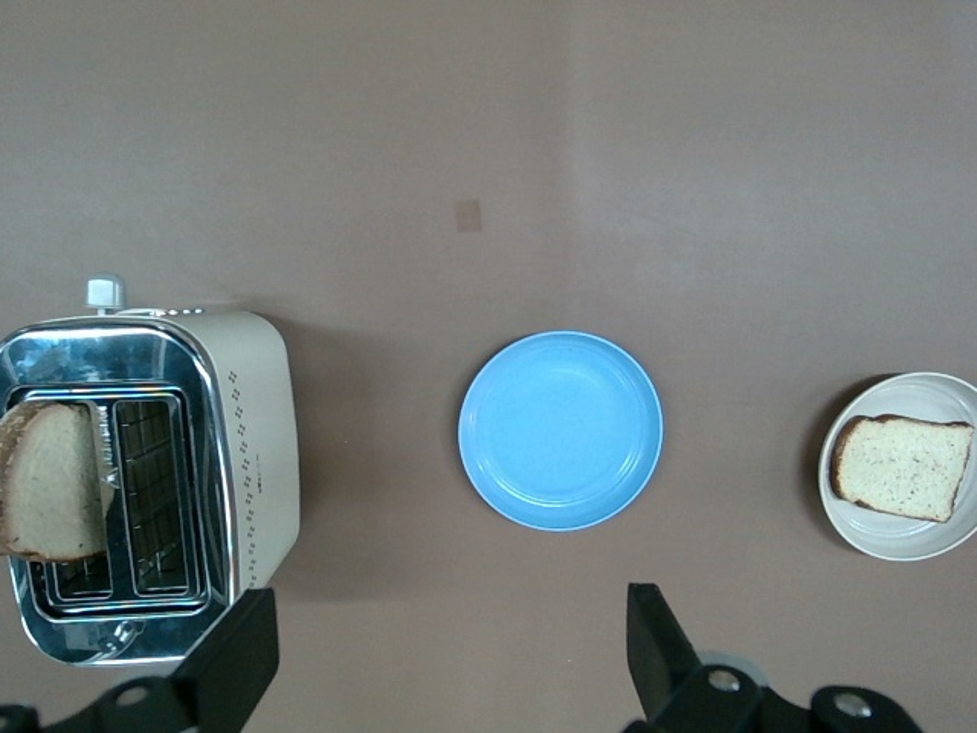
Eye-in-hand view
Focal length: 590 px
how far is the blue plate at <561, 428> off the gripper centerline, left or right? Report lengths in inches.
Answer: right 3.0
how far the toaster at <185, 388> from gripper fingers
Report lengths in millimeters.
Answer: 306
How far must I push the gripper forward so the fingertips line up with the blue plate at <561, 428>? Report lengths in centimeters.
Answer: 42.3
